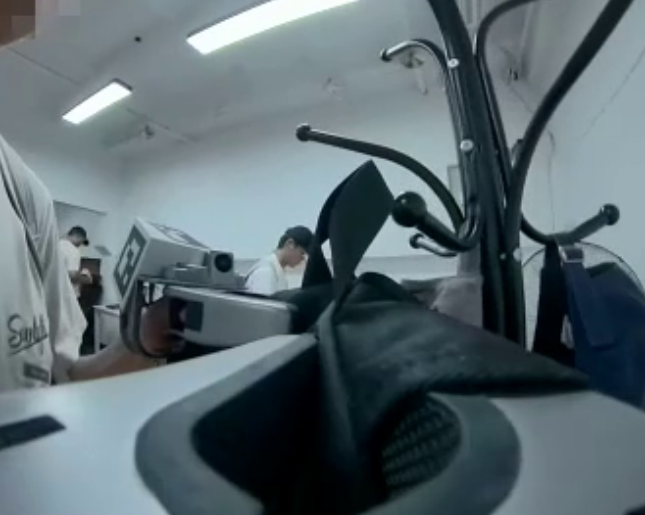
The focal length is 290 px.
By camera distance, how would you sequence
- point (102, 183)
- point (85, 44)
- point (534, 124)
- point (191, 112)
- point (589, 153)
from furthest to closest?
1. point (102, 183)
2. point (191, 112)
3. point (85, 44)
4. point (589, 153)
5. point (534, 124)

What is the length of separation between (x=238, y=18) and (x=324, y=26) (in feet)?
2.774

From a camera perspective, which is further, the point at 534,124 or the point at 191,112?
the point at 191,112

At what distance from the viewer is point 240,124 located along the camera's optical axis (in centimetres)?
320.3

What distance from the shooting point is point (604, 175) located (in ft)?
3.954

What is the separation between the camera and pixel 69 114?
2323 mm

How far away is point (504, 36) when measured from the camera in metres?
1.648

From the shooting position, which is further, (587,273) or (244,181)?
(244,181)

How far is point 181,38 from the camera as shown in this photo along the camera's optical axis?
2.024 meters

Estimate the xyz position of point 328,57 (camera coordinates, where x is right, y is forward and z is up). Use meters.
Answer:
(0.035, 2.205, 1.732)

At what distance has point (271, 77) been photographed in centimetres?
248.9

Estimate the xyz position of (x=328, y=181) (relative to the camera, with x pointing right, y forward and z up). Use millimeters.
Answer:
(52, 2711, 714)

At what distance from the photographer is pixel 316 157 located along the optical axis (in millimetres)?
2766

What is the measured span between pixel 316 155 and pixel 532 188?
196.4 centimetres

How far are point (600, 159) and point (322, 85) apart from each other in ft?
7.836

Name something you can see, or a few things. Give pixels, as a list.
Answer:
- bag [416,343]

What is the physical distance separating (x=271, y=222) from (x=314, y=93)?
1389 mm

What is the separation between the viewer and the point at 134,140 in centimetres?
361.3
